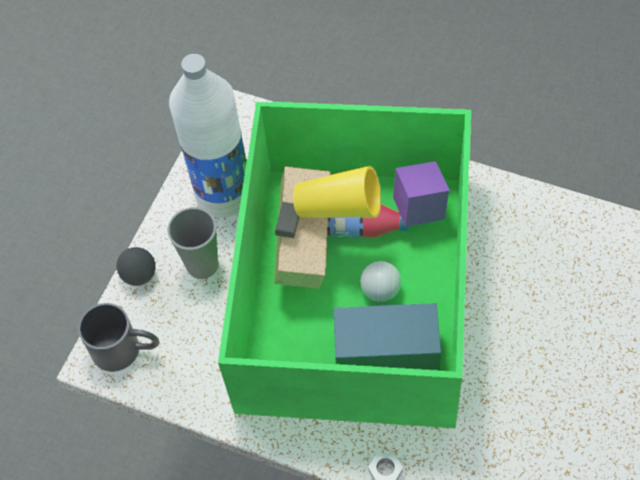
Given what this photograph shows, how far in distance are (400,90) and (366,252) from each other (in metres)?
0.97

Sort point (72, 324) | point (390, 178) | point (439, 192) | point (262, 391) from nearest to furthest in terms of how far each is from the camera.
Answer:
point (262, 391) < point (439, 192) < point (390, 178) < point (72, 324)

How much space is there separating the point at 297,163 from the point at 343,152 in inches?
3.10

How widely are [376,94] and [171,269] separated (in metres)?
1.02

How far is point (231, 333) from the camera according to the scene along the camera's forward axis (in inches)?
58.43

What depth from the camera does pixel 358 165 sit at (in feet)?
5.70

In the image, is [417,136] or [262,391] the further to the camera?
[417,136]

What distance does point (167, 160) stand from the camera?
2.53 meters

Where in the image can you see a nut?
[385, 459]

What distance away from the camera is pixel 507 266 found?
1.67 m

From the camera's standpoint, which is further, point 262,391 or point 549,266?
point 549,266

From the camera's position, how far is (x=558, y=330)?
1620 mm

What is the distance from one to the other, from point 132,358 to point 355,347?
32.0cm

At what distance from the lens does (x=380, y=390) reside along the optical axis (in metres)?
1.47

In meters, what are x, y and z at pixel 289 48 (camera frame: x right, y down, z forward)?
(-0.070, -0.438, 2.668)

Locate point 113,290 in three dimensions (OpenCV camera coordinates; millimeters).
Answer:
(-299, 73, 1690)

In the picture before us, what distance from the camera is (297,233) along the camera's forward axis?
62.99 inches

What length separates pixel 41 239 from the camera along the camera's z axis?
244.8cm

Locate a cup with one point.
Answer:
(194,234)
